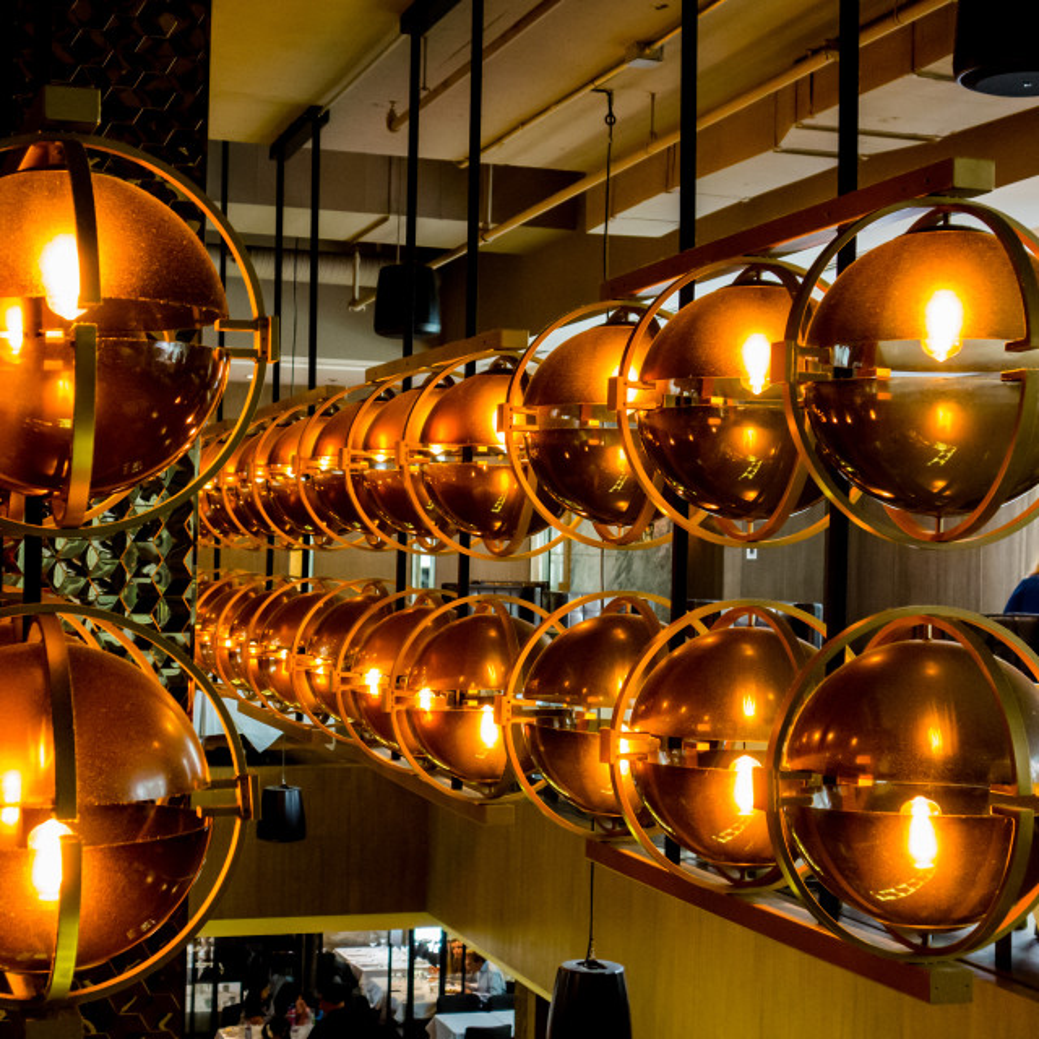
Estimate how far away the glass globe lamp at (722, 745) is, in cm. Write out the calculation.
Opposite edges: (731, 601), (695, 883)
Physical span ≈ 32.5 cm
Span in the image = √((731 − 695)² + (883 − 601)²) = 284 px
Focal length ≈ 1510 px
Distance from the camera = focal length × physical span ÷ span in the image = 1510 × 32.5 ÷ 284 = 172.8 cm
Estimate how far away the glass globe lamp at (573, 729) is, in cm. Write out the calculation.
Opposite edges: (606, 592), (562, 826)
Physical span ≈ 32.9 cm
Span in the image = √((606 − 562)² + (826 − 592)²) = 238 px
Distance from the camera = focal length × physical span ÷ span in the image = 1510 × 32.9 ÷ 238 = 208.7 cm
